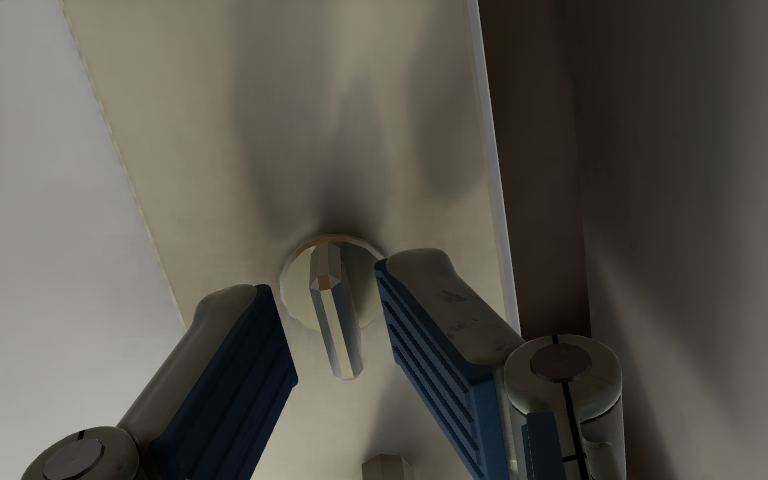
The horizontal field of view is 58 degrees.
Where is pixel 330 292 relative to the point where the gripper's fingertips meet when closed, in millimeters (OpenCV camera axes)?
(-1, -10, 1)

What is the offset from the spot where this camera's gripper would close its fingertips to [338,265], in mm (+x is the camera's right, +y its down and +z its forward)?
(0, -15, 8)

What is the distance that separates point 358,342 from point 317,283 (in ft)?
0.06

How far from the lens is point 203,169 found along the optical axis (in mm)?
136

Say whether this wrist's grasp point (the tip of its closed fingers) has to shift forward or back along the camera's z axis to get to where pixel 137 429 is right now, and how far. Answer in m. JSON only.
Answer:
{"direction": "back", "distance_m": 0.030}

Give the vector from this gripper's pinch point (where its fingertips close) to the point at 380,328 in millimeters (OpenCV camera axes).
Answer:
(8, 0, 29)

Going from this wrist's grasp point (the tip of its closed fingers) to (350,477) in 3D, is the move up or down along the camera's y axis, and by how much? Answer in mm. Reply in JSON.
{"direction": "down", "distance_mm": 39}

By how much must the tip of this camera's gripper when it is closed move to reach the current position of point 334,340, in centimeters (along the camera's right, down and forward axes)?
(0.0, -0.1, 0.6)

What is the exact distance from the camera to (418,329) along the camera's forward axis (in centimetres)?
10.9

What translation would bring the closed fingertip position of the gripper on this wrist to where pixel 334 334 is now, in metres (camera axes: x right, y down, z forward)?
(0.000, -0.002, 0.005)

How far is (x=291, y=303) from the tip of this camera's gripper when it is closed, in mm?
26

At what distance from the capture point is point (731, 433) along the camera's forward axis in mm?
557

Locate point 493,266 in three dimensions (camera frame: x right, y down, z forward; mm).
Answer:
(23, 6, 150)

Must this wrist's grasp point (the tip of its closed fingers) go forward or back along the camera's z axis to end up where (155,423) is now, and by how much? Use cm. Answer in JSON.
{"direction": "back", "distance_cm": 2.9}

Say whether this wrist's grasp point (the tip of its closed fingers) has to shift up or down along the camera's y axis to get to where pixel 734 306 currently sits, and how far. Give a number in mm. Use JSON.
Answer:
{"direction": "down", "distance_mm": 29}

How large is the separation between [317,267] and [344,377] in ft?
0.07

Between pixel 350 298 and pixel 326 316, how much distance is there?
0.01 meters

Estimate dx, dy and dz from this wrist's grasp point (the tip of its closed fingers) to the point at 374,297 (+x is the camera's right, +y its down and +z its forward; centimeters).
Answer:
(0.7, -0.7, 2.3)

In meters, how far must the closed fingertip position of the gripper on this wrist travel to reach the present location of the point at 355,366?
0.01

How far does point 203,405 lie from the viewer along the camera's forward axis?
10.2 centimetres
